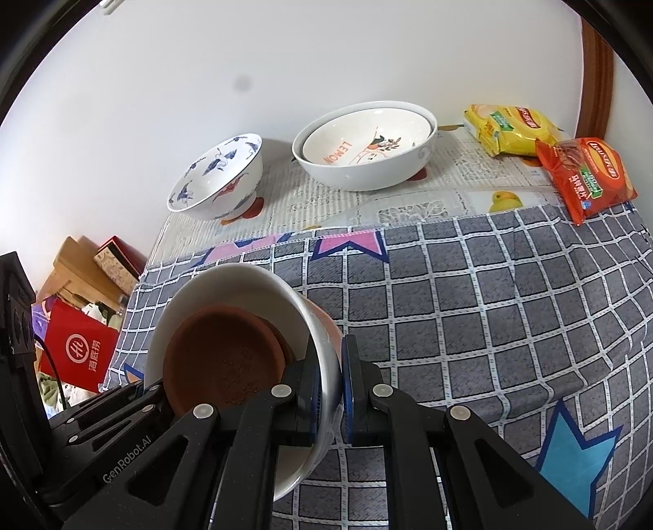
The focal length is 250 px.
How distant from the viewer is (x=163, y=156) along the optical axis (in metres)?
0.391

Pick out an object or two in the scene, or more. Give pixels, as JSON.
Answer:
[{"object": "snack packets", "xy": [547, 150]}]

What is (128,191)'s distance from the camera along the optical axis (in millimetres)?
440

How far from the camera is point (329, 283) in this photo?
0.825ft

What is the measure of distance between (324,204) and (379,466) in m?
0.302

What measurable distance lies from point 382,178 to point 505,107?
27.1 cm

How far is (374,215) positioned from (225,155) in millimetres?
309

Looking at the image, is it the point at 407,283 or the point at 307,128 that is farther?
the point at 307,128

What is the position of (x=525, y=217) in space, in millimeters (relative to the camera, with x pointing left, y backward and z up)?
(-219, -217, 69)

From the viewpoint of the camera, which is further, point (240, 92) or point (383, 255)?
point (240, 92)

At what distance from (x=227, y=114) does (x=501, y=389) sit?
1.742 feet

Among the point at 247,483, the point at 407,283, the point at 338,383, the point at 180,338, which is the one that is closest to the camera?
the point at 247,483

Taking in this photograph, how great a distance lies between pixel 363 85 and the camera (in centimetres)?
31.6

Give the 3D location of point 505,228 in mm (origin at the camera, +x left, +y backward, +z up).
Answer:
(-187, -221, 53)

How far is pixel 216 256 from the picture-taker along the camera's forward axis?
1.039 ft

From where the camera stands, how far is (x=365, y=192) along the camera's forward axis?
12.48 inches

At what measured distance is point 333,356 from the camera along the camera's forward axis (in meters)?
0.095

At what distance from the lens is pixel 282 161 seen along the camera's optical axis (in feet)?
1.394
